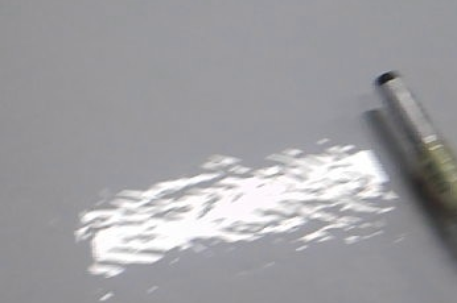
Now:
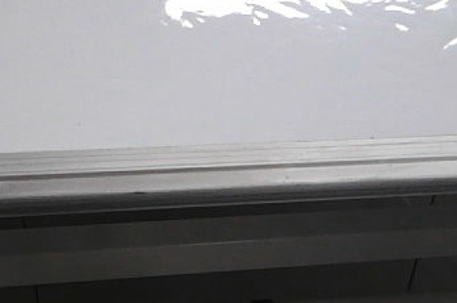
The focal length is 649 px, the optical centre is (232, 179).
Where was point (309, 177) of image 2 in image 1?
out of view
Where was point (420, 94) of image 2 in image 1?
out of view
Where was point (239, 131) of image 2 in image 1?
out of view
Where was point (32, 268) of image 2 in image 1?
out of view
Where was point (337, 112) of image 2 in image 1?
out of view
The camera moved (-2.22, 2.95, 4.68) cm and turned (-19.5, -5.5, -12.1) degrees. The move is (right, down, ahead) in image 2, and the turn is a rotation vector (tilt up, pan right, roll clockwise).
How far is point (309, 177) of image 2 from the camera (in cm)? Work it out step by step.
In image 1: out of view, so can't triangulate
Depth by eye ~ 24.6 cm
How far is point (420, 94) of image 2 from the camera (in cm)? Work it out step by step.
In image 1: out of view, so can't triangulate
Depth by eye ~ 26.3 cm
